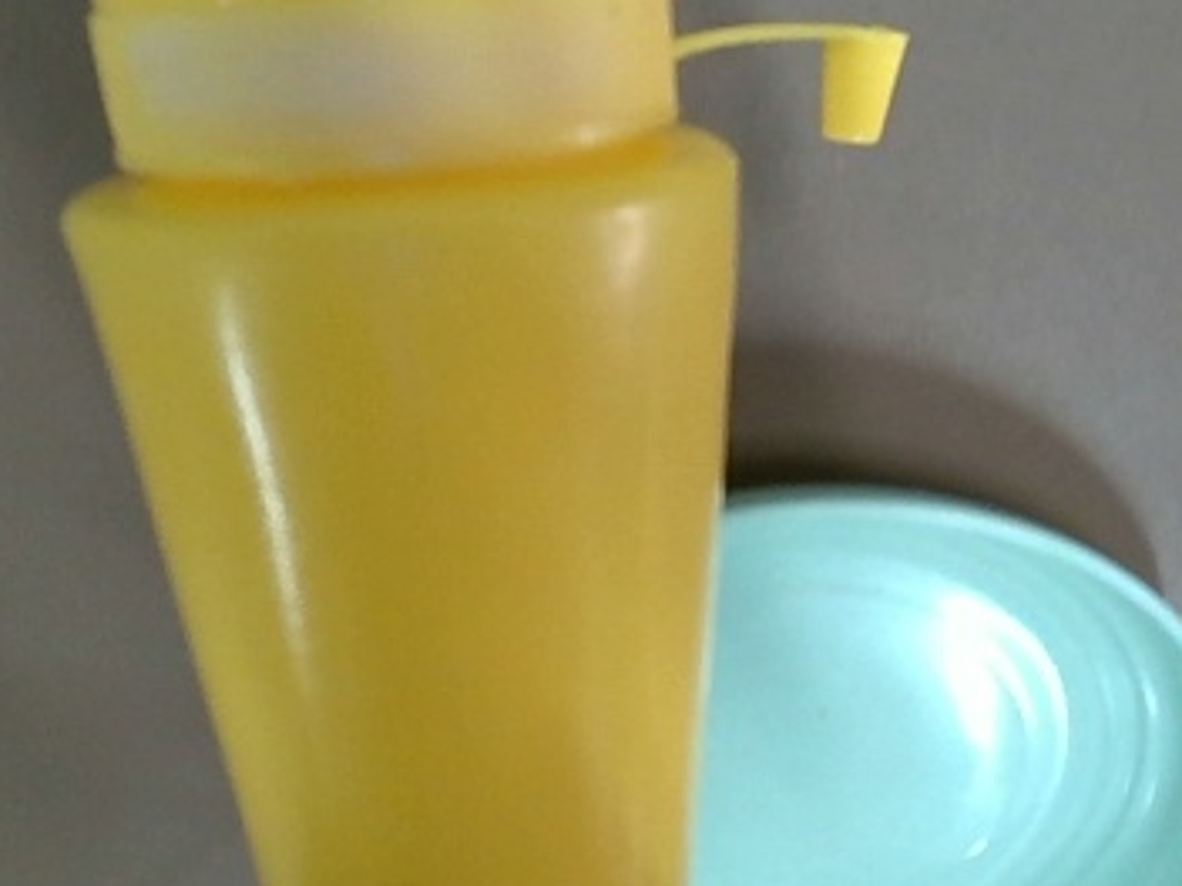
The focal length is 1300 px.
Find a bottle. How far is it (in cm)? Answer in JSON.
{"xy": [407, 253], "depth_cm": 7.1}
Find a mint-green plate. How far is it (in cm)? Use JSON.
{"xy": [975, 740], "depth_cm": 29.6}
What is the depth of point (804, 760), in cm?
29.6
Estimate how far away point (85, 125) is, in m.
0.209
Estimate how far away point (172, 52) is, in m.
0.070
